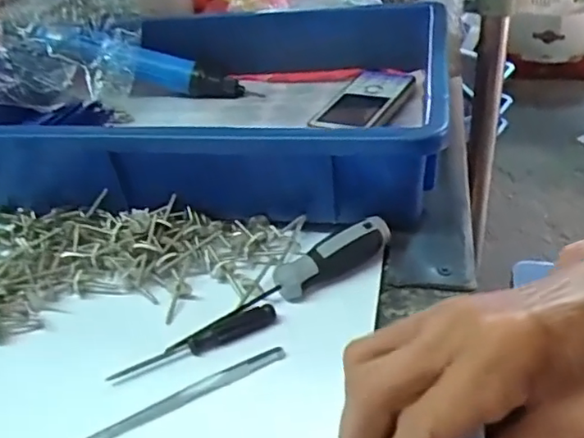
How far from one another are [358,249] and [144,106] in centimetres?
34.8

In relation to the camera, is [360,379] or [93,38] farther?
[93,38]

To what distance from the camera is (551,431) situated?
198 mm

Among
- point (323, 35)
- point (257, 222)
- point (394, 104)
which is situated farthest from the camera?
point (323, 35)

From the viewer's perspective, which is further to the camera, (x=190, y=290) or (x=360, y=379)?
(x=190, y=290)

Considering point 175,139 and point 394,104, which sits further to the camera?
point 394,104

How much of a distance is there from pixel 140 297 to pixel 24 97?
345mm

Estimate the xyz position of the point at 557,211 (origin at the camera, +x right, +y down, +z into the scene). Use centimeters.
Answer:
(72.6, -2.1, 163.9)

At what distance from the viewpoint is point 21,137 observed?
1.325 ft

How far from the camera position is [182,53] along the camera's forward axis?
0.636 metres

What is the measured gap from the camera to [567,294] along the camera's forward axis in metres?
0.214

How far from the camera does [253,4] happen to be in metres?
0.653

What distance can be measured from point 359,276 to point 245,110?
0.287 m

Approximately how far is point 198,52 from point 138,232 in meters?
0.308

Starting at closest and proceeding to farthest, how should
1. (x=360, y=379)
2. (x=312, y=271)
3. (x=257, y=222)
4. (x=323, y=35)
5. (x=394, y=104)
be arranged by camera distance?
(x=360, y=379)
(x=312, y=271)
(x=257, y=222)
(x=394, y=104)
(x=323, y=35)

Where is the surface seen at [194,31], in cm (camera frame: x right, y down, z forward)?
(-10.2, -19.7, 63.0)

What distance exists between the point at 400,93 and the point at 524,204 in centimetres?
127.7

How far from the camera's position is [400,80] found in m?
0.562

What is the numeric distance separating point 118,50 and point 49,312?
0.341 m

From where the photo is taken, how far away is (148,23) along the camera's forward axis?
2.097ft

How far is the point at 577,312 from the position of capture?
0.657 feet

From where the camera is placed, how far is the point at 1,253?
1.341ft

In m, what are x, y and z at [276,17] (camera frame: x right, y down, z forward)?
(-0.015, -0.206, 0.612)
